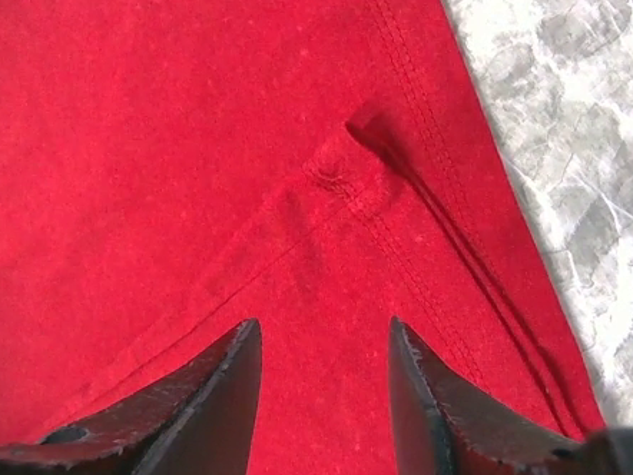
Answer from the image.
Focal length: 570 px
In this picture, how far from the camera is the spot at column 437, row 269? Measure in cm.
20.9 cm

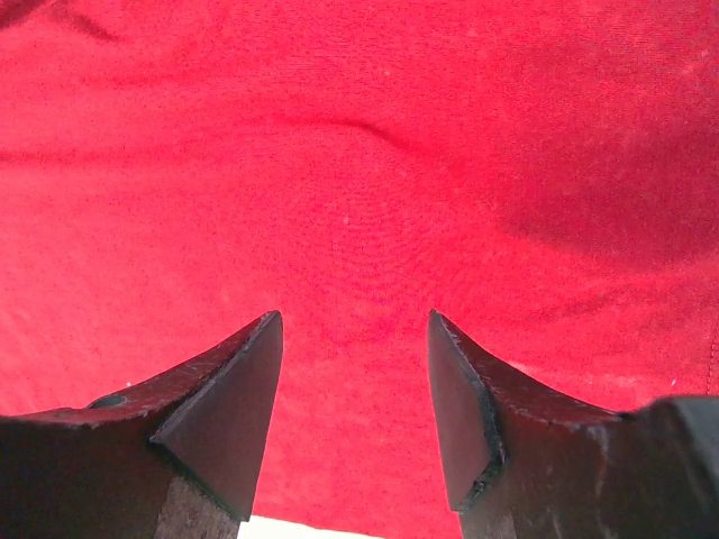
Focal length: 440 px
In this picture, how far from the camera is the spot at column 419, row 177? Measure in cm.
19.1 cm

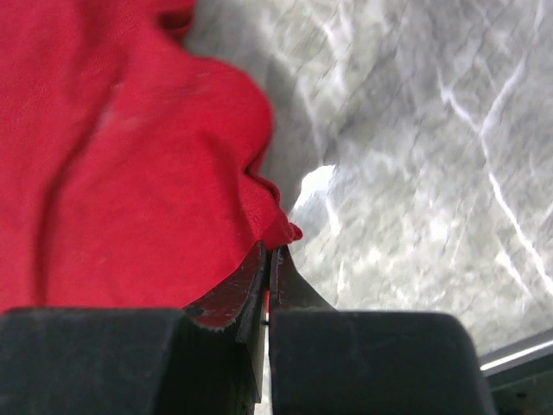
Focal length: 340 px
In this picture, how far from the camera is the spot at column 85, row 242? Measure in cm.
21.6 cm

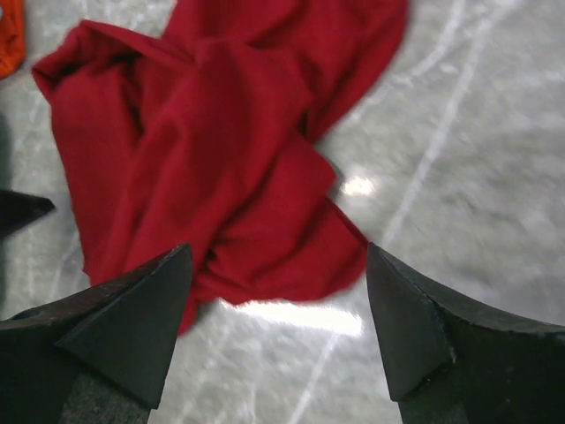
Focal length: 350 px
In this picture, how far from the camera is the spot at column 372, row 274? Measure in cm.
13.7 cm

